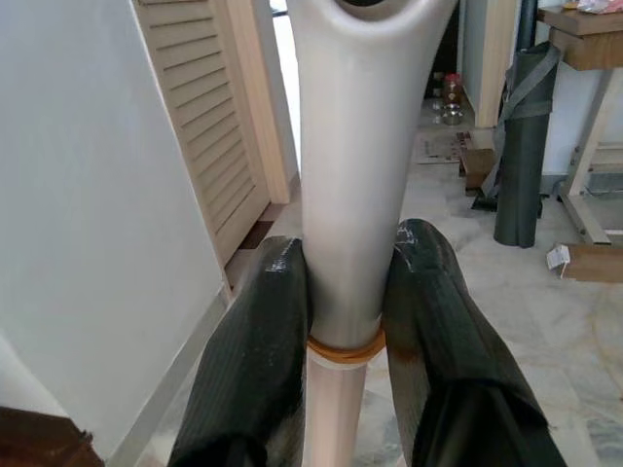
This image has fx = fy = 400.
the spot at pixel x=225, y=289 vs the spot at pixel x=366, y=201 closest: spot at pixel x=366, y=201
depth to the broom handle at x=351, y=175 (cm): 7.0
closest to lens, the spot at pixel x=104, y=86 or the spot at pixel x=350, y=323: spot at pixel x=350, y=323
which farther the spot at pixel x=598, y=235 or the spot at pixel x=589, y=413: spot at pixel x=598, y=235
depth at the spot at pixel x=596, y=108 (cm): 126.7
